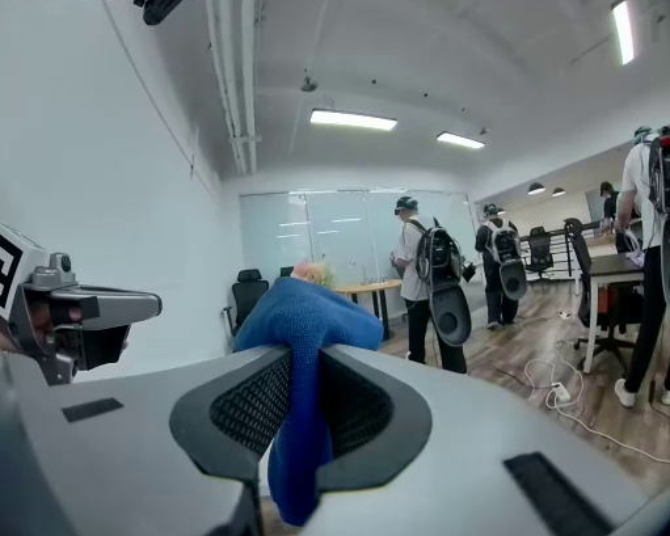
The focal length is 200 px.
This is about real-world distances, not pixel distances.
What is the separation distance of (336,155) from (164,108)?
9.636 ft

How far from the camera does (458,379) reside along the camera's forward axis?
3.12 inches

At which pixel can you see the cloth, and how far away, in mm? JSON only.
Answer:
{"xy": [303, 361], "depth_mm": 104}

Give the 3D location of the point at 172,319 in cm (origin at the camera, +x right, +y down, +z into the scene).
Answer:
(-100.5, 35.2, 100.5)

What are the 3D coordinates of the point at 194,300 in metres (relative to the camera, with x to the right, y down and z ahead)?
(-1.141, 0.298, 1.403)

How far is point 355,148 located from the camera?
11.233 feet

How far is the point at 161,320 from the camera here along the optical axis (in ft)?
2.888

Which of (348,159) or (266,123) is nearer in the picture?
(266,123)

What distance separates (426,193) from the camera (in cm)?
392.9

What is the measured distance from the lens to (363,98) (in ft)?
7.830

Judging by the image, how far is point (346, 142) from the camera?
10.957 feet

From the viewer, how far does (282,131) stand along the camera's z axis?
2.815 metres

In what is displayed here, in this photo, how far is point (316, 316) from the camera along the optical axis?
0.368 feet

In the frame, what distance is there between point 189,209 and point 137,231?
0.839 metres

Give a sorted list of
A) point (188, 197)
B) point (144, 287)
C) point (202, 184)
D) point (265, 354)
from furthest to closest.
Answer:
point (202, 184), point (188, 197), point (144, 287), point (265, 354)

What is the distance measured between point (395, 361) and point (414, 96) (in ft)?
13.730

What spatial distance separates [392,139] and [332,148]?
1327mm
